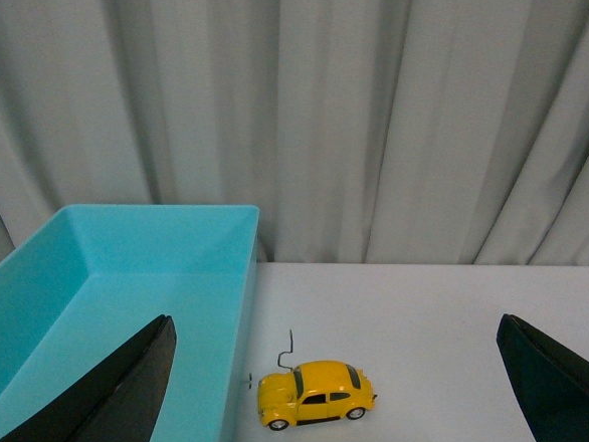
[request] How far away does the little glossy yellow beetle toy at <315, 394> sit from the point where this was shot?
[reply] 33.5 cm.
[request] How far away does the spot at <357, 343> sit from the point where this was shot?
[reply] 43.8 cm.
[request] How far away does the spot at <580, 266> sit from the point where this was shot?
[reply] 56.9 cm.
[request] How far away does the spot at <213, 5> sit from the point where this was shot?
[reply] 38.7 cm.
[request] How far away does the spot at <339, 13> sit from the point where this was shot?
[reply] 39.2 cm.
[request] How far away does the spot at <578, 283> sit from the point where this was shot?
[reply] 53.5 cm.
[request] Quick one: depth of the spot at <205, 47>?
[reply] 40.4 cm.
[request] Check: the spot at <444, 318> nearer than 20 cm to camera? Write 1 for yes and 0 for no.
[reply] 0
